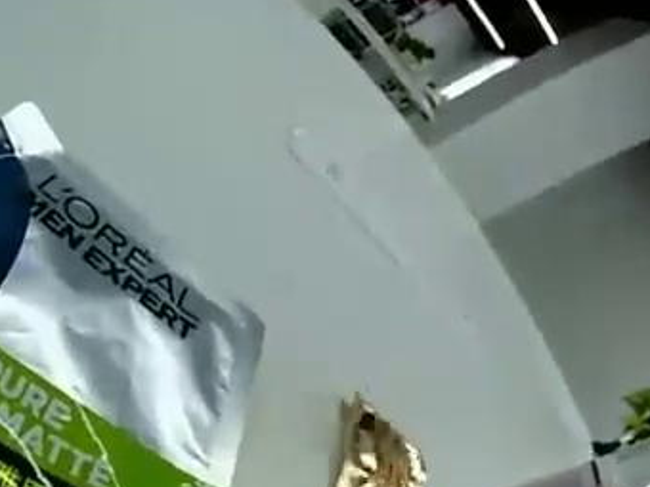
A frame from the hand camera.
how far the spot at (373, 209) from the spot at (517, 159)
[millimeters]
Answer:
Looks like 2372 mm.
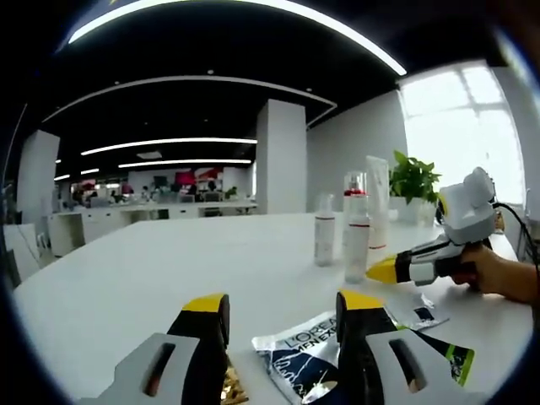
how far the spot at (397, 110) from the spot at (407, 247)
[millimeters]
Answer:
Looks like 2468 mm.
